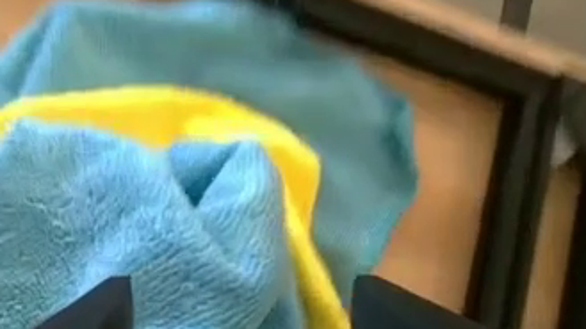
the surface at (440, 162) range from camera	32.6 centimeters
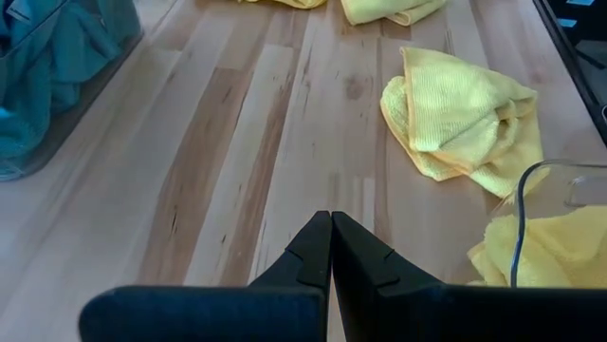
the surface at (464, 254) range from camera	23.3 centimeters
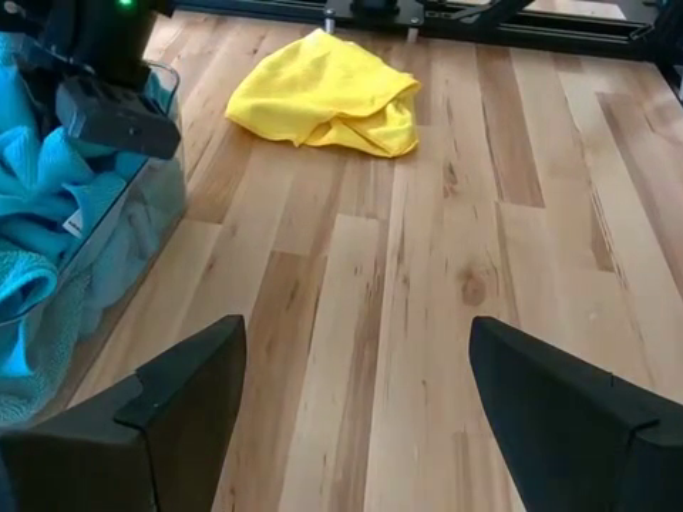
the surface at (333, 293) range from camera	32.9 centimeters
